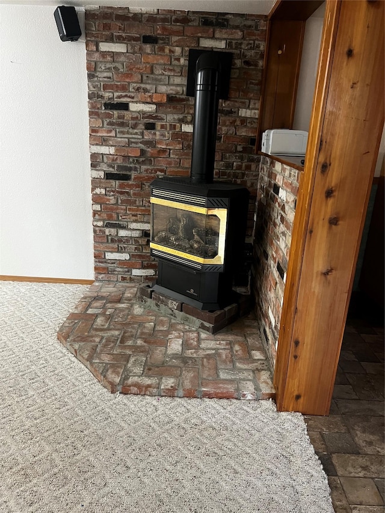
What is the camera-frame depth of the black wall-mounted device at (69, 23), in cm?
249.2
